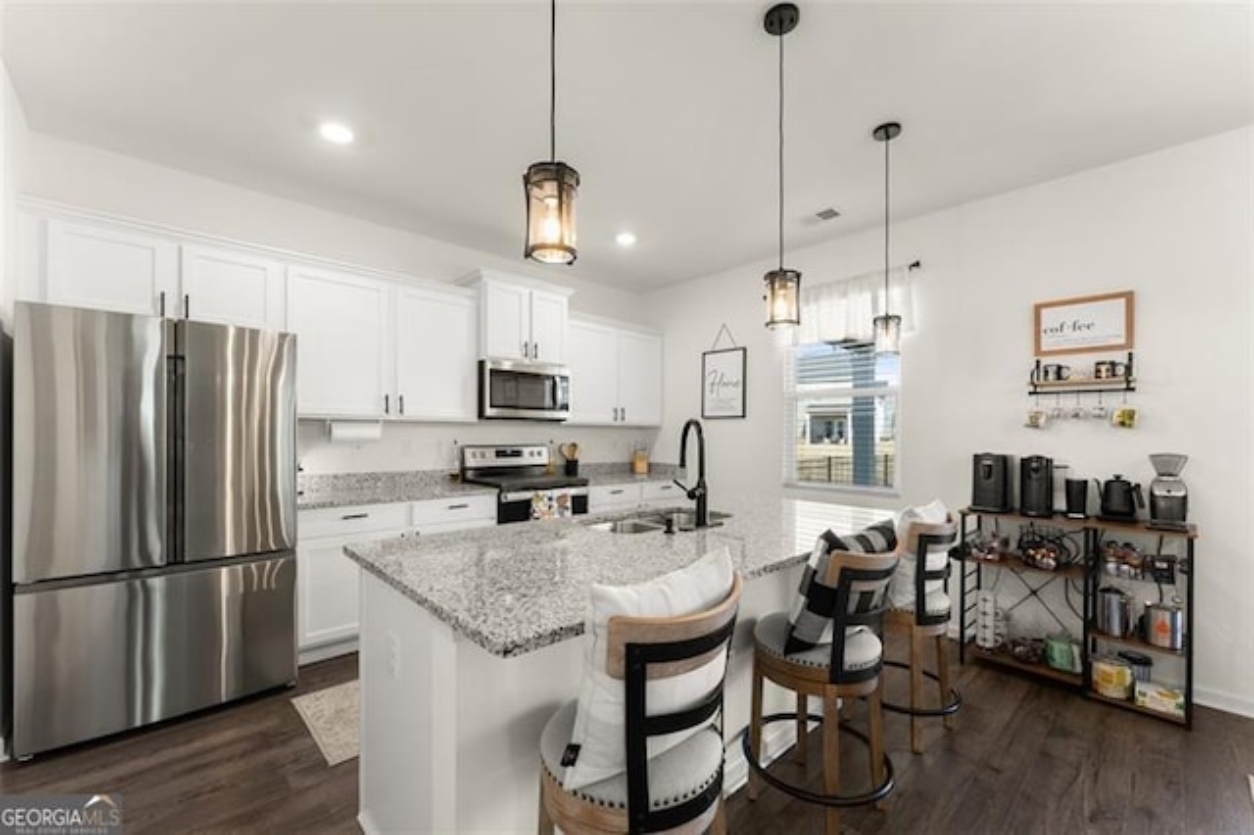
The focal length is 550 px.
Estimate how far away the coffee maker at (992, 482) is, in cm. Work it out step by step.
Edges: (992, 452), (992, 512)
Real size: about 34.8 cm
Size in the image = 512 - 452 = 60 px
Distance = focal length * real size / size in the image = 550 * 34.8 / 60 = 319.0 cm
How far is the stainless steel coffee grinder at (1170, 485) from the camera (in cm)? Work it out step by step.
Edges: (1168, 452), (1168, 527)
Real size: about 36.4 cm
Size in the image = 527 - 452 = 75 px
Distance = focal length * real size / size in the image = 550 * 36.4 / 75 = 266.9 cm
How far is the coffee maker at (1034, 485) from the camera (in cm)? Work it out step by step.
Edges: (1036, 454), (1036, 517)
Real size: about 35.0 cm
Size in the image = 517 - 454 = 63 px
Distance = focal length * real size / size in the image = 550 * 35.0 / 63 = 305.6 cm
